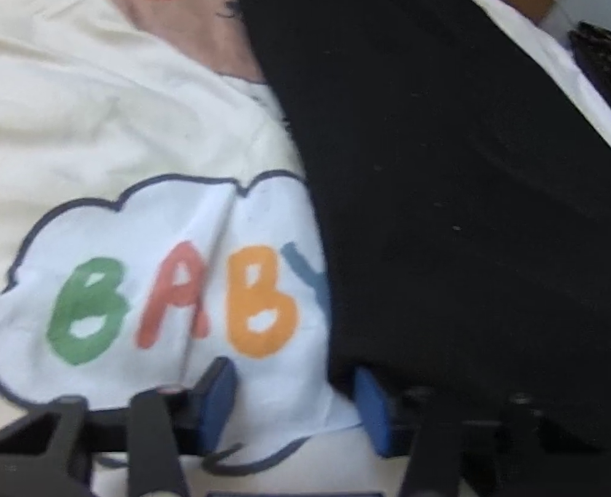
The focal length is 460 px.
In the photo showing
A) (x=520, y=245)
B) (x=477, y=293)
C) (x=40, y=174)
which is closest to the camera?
(x=40, y=174)

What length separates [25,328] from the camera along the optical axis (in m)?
0.14

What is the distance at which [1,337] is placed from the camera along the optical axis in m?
0.13

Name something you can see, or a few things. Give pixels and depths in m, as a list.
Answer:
- black knit garment (453, 173): 0.241 m

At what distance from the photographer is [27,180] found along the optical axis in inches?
6.53

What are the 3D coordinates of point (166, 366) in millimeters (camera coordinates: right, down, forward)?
(-47, 40, 147)

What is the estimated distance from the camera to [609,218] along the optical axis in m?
0.29

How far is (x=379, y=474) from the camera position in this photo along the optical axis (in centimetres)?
14.6

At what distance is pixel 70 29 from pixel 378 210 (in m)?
0.20

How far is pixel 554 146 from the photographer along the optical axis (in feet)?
1.04

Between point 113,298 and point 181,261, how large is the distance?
0.099ft

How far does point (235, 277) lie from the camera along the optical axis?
0.17m

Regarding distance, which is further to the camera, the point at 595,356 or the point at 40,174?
the point at 595,356

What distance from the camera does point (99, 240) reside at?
163mm

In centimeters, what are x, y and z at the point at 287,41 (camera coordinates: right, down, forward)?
(-1.0, -12.3, 25.2)

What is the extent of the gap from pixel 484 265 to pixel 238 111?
0.14 m

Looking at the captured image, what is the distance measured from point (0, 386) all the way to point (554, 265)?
0.27 m

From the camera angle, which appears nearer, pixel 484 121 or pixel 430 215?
pixel 430 215
